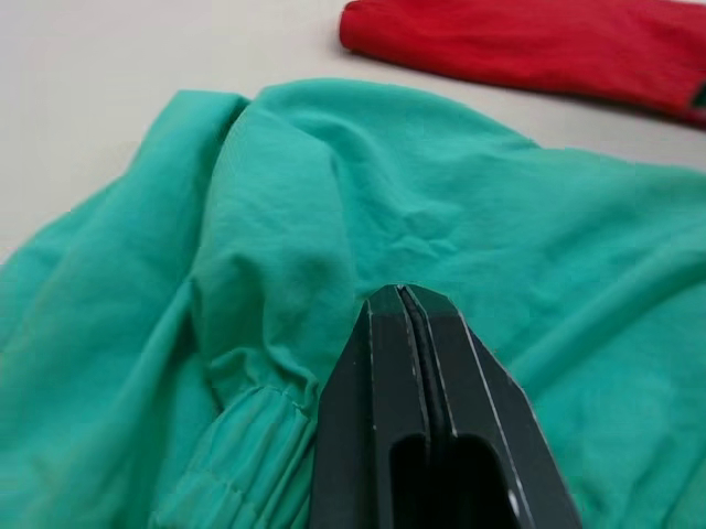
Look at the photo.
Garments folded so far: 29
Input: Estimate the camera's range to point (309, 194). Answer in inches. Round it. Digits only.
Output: 4
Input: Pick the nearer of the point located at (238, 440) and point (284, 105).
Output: point located at (238, 440)
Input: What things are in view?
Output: Green cloth, red cloth, black gripper, pale surface
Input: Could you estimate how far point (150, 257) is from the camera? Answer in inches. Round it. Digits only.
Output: 4
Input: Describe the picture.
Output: A black gripper points at a crumpled green garment on a pale surface, with a piece of red fabric lying behind it.
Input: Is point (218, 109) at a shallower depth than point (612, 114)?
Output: Yep.
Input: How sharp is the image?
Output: Slightly soft and blurry
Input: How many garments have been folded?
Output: 29 garments have been folded so far.
